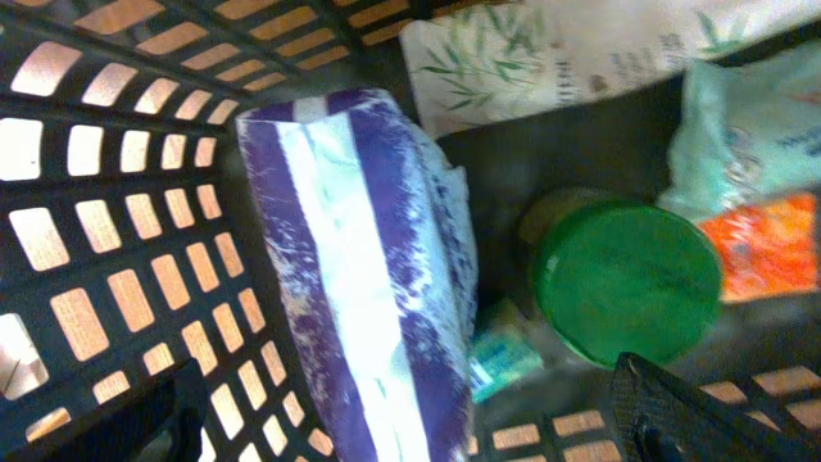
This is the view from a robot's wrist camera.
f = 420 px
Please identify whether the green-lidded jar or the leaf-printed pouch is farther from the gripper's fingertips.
leaf-printed pouch

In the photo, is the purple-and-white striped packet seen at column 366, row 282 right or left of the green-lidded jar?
left

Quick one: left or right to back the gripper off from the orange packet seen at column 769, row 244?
left

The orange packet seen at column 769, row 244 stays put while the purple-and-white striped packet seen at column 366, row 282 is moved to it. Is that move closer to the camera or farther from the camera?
farther

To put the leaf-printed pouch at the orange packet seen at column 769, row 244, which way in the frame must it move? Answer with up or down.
down

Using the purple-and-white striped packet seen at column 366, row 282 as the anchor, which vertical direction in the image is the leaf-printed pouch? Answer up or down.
up

